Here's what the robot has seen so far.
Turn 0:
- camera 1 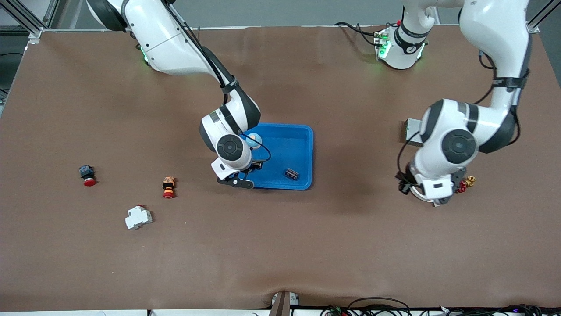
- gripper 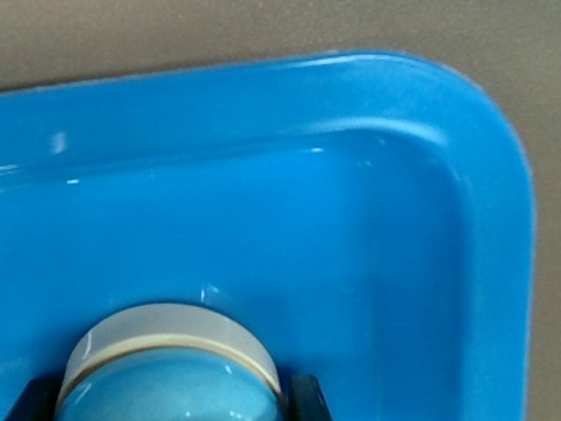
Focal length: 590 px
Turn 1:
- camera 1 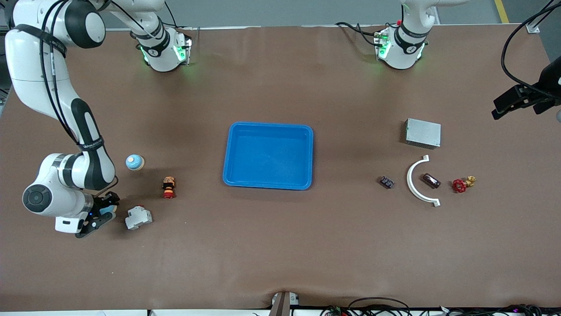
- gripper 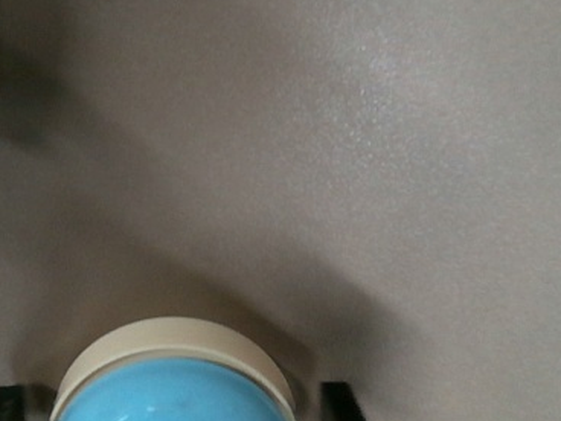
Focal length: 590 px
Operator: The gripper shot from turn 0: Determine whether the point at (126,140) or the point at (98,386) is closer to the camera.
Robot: Looking at the point at (126,140) and the point at (98,386), what sits nearer the lens is the point at (126,140).
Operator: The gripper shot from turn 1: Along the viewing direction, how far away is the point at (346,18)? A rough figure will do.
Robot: The point at (346,18) appears at a camera distance of 0.13m.
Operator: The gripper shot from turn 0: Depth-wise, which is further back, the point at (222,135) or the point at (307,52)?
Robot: Checking the point at (222,135) against the point at (307,52), the farther from the camera turns out to be the point at (307,52).
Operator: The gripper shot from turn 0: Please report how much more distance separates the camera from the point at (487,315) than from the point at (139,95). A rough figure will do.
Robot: Behind the point at (139,95), at a greater camera distance, sits the point at (487,315), by 0.03m.
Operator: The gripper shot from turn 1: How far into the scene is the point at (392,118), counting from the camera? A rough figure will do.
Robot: The point at (392,118) is at a depth of 0.14m.
